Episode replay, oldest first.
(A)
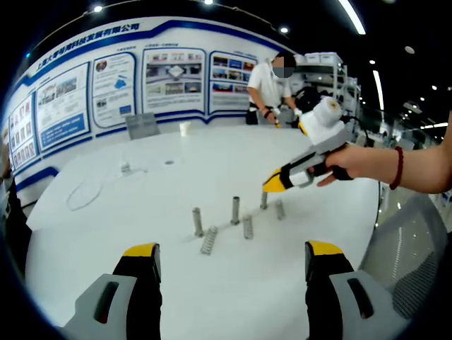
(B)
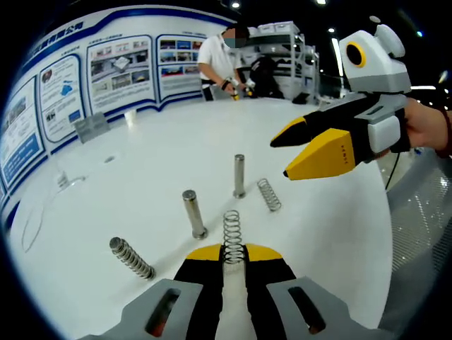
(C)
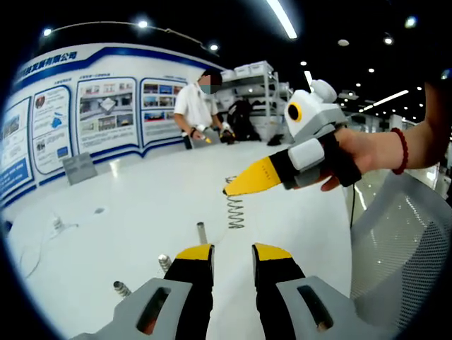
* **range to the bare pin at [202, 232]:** 21.5 cm
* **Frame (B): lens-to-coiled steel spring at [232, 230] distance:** 15.8 cm
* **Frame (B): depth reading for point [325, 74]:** 319.3 cm
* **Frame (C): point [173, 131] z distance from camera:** 244.4 cm
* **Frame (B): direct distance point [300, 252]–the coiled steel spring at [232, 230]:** 7.8 cm
